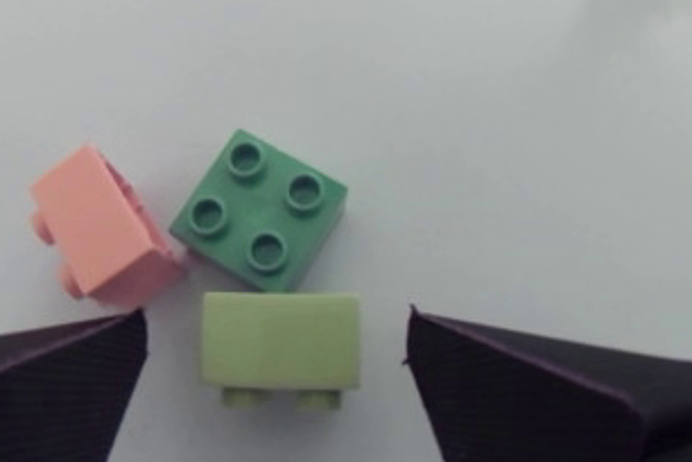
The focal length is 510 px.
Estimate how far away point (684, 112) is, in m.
0.138
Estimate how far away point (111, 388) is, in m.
0.087
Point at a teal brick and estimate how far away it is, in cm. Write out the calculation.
Pixel: (258, 218)
Edges: (204, 179), (319, 248)
Apparent size = sqrt((319 - 204)^2 + (248 - 179)^2) = 134 px
Actual size ≈ 3.2 cm
Distance from the camera = focal length * actual size / apparent size = 510 * 3.2 / 134 = 12.2 cm
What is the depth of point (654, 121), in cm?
13.8
